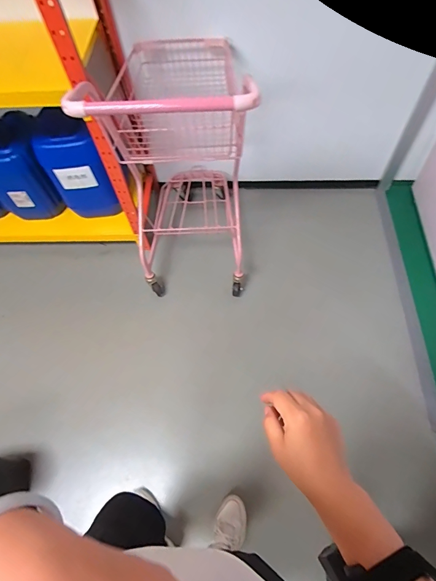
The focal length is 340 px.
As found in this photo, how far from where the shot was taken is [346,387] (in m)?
1.557

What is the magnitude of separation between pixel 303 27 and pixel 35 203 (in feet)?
4.561

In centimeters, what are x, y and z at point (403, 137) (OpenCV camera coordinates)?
(84.9, -70.0, 157.1)

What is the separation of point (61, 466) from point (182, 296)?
840 mm

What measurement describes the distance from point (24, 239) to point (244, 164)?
1.198 m

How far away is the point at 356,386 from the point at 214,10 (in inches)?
64.32

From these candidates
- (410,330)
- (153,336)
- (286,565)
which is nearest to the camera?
(286,565)

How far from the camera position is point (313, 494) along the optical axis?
1.082ft

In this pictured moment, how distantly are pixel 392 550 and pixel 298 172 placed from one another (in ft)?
5.818

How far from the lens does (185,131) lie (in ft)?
3.396

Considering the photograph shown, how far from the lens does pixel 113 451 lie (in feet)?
4.551

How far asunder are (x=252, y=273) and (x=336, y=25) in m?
1.074

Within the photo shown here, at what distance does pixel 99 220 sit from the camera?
1641 millimetres

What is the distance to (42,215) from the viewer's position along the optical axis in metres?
1.681

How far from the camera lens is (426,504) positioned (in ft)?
4.003

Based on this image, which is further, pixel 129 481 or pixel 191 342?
pixel 191 342

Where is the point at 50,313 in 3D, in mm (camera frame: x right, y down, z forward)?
(-852, 117, 1738)

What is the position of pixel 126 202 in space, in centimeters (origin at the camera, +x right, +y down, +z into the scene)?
(-37.6, -36.1, 141.2)

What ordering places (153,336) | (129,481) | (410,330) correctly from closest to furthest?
(129,481) → (410,330) → (153,336)

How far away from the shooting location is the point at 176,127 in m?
1.018

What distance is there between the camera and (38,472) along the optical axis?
1305mm

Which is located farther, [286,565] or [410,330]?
[410,330]

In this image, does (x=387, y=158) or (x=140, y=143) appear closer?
(x=140, y=143)
